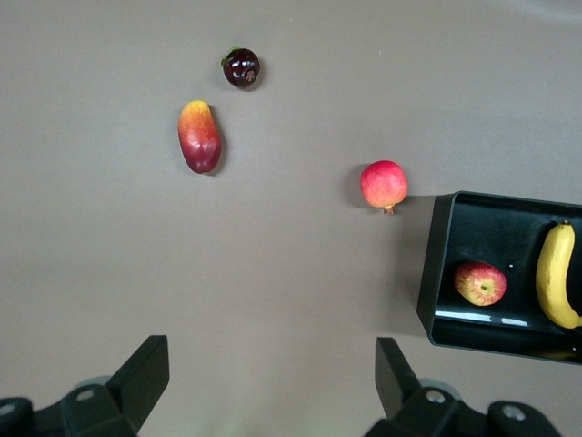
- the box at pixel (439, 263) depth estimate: 54.6 cm
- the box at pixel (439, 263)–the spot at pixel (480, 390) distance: 30.3 cm
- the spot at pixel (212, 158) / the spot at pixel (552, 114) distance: 58.1 cm
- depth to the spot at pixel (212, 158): 58.9 cm
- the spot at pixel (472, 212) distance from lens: 61.8 cm
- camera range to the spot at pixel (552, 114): 59.3 cm
